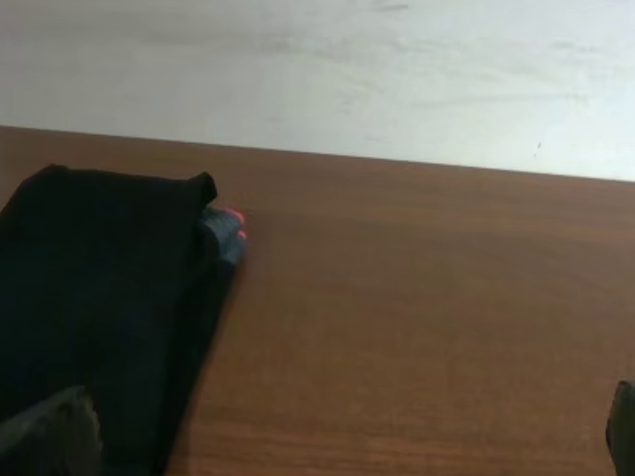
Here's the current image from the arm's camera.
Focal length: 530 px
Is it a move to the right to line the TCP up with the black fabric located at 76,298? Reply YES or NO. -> NO
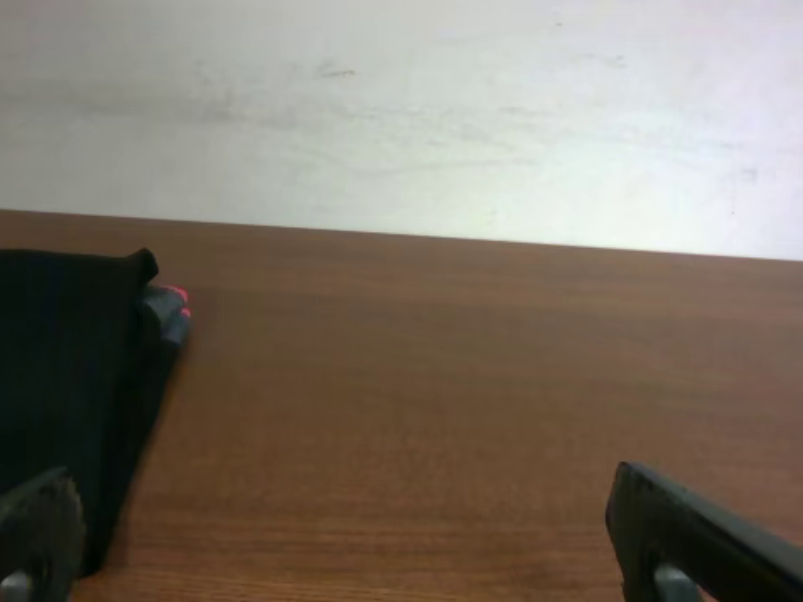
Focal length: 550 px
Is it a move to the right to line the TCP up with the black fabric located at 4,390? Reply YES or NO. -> NO
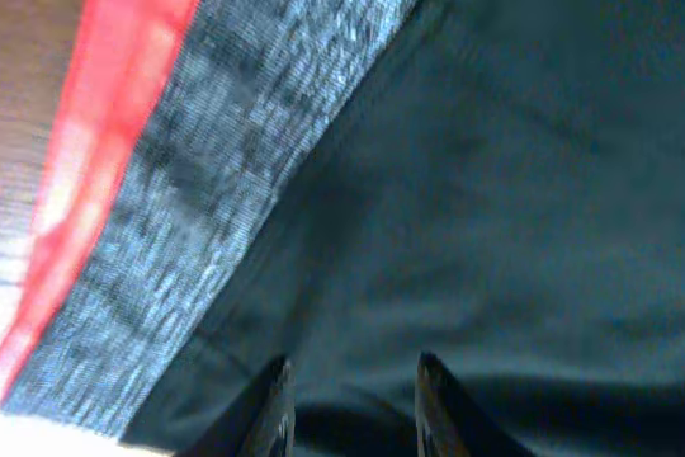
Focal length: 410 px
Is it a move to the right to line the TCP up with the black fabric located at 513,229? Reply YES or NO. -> YES
